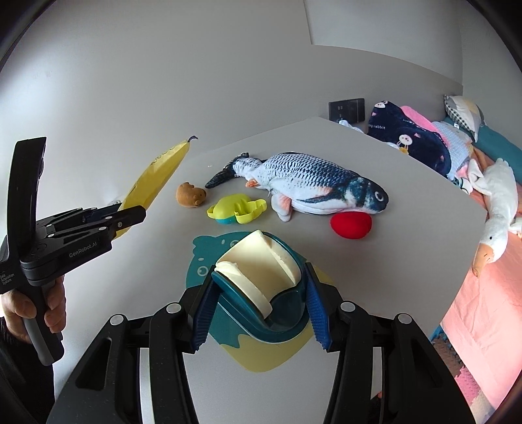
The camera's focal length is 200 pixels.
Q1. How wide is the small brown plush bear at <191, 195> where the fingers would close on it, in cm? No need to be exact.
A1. Approximately 3 cm

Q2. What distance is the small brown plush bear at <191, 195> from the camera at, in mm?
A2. Approximately 277 mm

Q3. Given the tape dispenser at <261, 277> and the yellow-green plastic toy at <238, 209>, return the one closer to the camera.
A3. The tape dispenser

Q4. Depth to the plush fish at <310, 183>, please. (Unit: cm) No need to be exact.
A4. Approximately 22 cm

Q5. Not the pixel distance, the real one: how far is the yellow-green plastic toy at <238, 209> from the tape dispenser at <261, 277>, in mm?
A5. Approximately 151 mm

